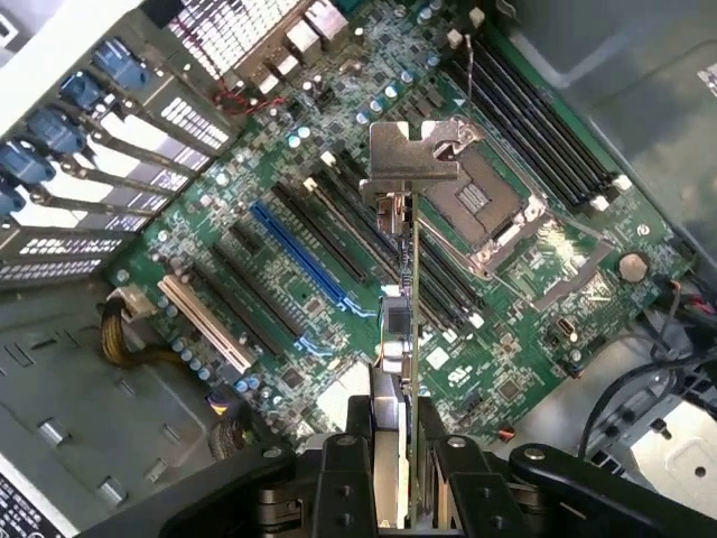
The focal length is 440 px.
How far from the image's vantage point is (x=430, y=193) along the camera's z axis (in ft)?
1.006

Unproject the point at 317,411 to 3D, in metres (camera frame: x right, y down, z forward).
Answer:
(-0.029, 0.100, 0.320)

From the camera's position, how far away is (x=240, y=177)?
31.1cm

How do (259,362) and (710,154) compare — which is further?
(259,362)

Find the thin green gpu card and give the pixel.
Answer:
(401,314)

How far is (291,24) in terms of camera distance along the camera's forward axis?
0.898 feet

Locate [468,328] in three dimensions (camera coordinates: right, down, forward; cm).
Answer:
(7.5, 3.7, 29.7)

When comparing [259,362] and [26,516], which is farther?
[259,362]

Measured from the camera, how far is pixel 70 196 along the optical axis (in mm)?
217

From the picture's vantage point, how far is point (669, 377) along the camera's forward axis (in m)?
0.324

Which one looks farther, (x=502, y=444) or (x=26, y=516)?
(x=502, y=444)

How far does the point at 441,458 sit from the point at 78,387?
21.4cm

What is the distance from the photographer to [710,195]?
258 mm

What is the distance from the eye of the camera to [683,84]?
0.714 feet

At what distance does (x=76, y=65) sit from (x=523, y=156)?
0.261m

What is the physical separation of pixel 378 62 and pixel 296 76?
57 mm

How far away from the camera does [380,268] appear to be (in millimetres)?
312

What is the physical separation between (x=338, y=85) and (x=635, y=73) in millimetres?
179
